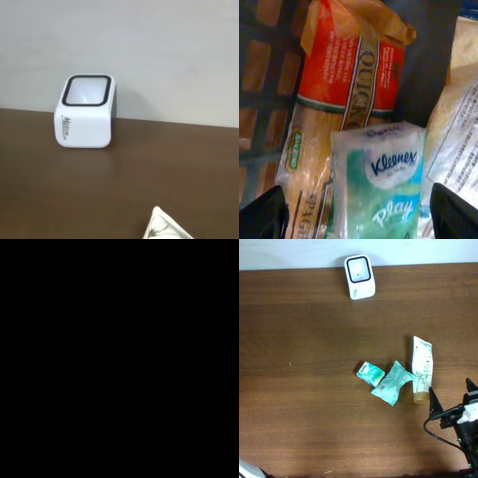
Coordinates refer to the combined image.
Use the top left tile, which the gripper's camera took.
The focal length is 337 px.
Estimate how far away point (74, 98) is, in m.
0.553
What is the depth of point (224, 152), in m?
0.539
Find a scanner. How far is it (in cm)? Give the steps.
Pixel: (83, 112)
Edges: (56, 108), (111, 113)
Span in the image = √((111 − 56)² + (113 − 108)²) = 55 px
True span ≈ 8.8 cm
Distance = focal length × true span ÷ span in the image = 337 × 8.8 ÷ 55 = 53.9 cm
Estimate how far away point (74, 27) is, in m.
0.601
